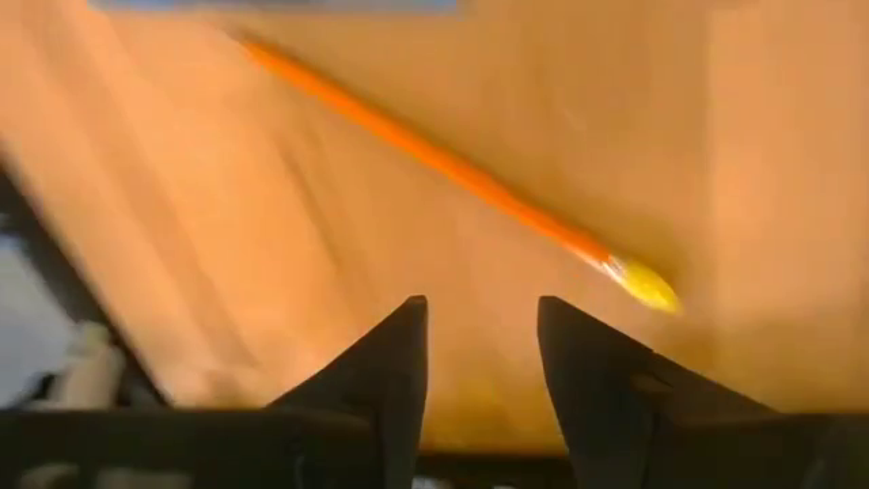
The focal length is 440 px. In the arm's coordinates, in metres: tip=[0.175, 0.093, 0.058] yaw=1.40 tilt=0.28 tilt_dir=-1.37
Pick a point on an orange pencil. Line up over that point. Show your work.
Orange pencil: pixel (450, 170)
Going straight down, the gripper lands at: (506, 221)
Gap right in the image ≈ -0.020 m
Gap up in the image ≈ 0.019 m
Image right, in the arm's axes = (cos(yaw), sin(yaw)) = (cos(1.40), sin(1.40)) = (0.170, 0.985)
Image up, in the arm's axes = (-sin(yaw), cos(yaw)) = (-0.985, 0.170)
Move = gap right * image right + gap up * image up = -0.020 * (0.170, 0.985) + 0.019 * (-0.985, 0.170) = (-0.022, -0.016) m
Target = tip + move = (0.175, 0.093) + (-0.022, -0.016) = (0.153, 0.077) m
Distance to move = sqrt((-0.022)^2 + (-0.016)^2) = 0.027 m
Lined up already (within 0.02 m)? 0.027 >= 0.02, so no
